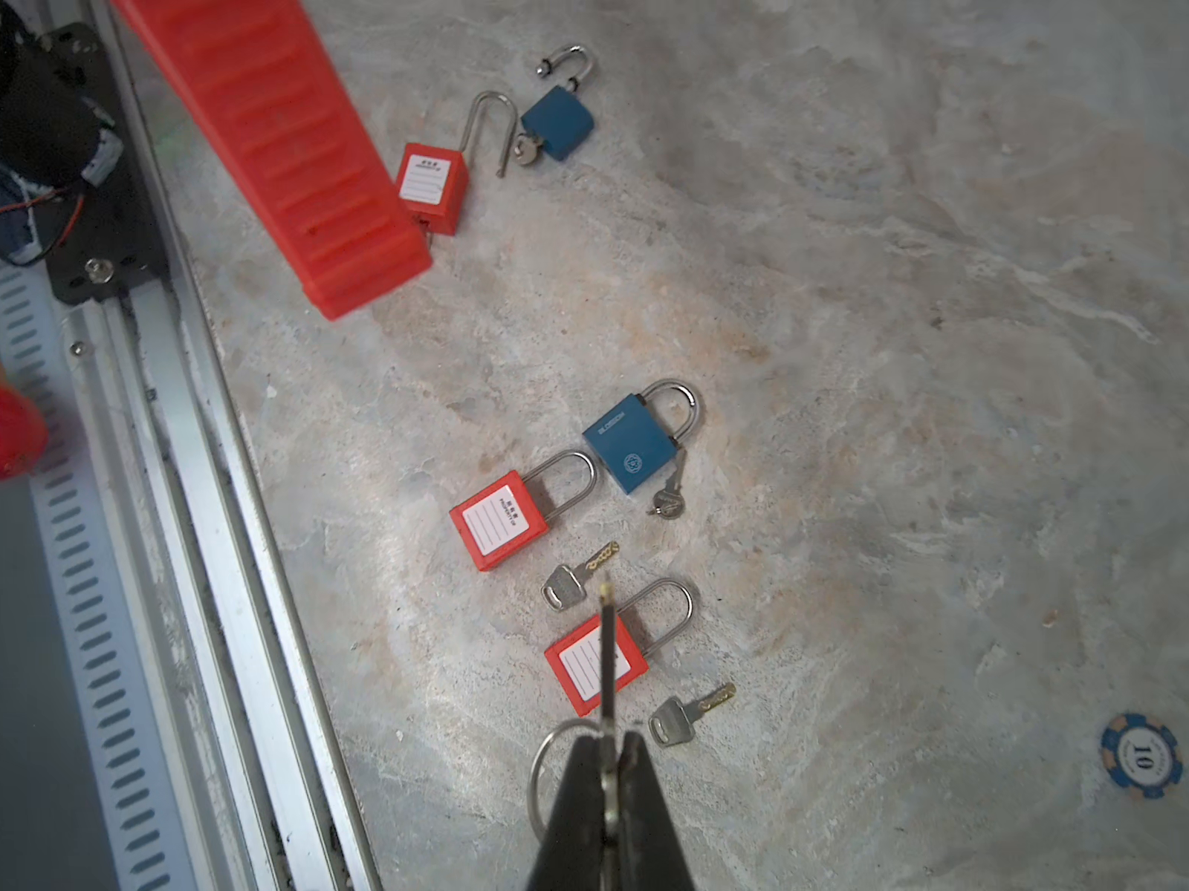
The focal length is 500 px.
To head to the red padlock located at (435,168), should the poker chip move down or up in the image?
up
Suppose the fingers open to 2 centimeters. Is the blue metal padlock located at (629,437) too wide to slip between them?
yes
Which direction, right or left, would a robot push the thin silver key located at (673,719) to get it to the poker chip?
right
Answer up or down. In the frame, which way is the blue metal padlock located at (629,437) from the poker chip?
up
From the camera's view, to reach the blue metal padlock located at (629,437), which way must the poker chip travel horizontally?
left
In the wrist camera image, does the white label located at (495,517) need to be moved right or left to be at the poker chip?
right
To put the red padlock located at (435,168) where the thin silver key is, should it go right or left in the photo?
right
